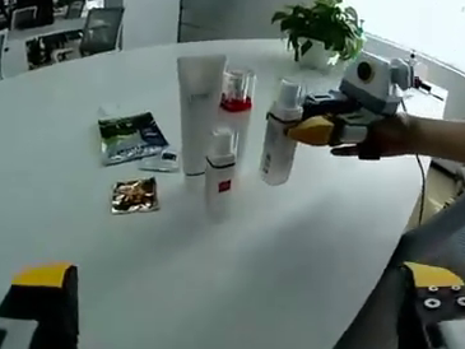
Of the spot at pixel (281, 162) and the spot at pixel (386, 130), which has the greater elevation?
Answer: spot at pixel (386, 130)
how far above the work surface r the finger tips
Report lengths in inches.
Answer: 5.8
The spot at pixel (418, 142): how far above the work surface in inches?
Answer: 5.0
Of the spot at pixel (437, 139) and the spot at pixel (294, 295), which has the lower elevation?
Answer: spot at pixel (294, 295)
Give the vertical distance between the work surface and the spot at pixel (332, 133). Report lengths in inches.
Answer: 5.4
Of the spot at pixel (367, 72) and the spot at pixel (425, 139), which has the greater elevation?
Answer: spot at pixel (367, 72)
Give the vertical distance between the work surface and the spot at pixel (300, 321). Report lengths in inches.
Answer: 0.0
